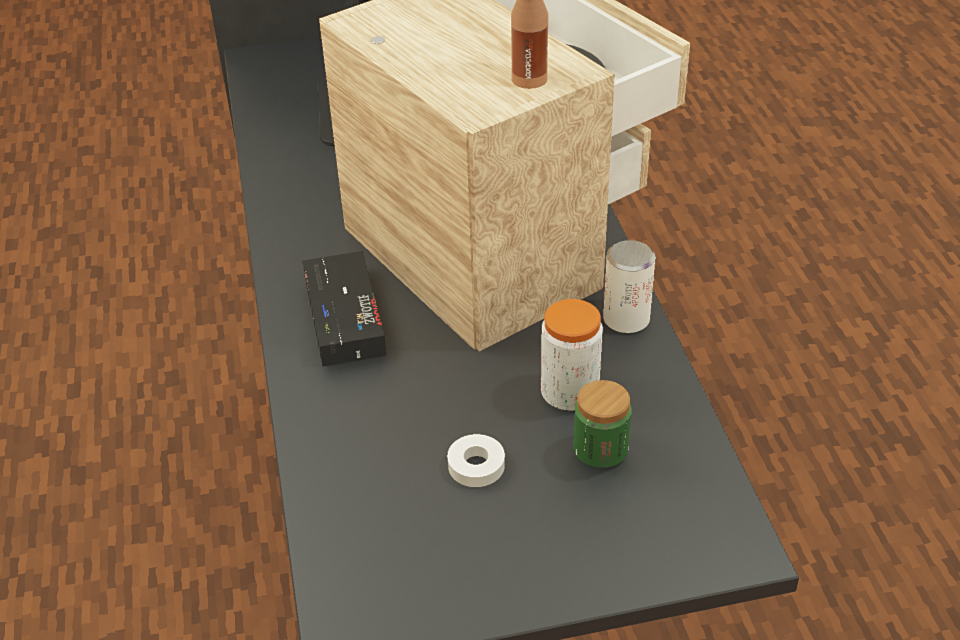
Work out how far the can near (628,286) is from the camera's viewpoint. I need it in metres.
1.69 meters
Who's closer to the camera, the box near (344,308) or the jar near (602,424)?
the jar
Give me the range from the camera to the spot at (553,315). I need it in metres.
1.58 meters
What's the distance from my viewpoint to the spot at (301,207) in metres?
1.99 meters
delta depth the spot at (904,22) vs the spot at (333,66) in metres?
2.46 meters
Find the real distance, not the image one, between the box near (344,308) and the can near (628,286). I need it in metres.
0.40 meters
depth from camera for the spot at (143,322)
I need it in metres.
3.14 meters
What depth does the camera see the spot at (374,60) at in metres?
1.63 meters
